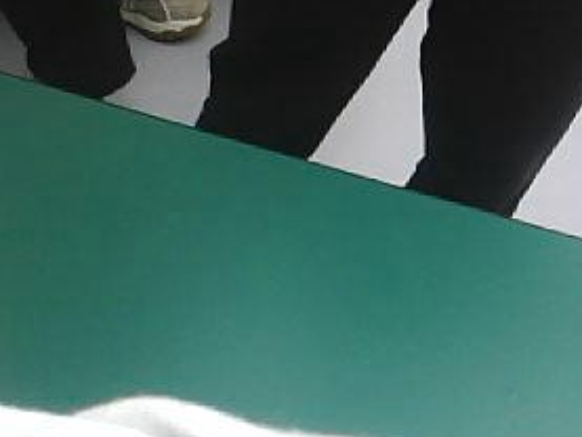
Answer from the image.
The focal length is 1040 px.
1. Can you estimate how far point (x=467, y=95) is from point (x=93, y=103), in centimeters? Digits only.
43.6
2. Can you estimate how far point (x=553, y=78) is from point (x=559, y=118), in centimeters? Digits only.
7.4
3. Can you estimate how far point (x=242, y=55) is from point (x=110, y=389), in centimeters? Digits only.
57.6
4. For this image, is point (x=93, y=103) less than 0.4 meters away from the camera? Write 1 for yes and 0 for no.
0
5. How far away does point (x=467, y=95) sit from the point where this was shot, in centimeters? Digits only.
104.8
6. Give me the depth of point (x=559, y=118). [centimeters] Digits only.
106.4
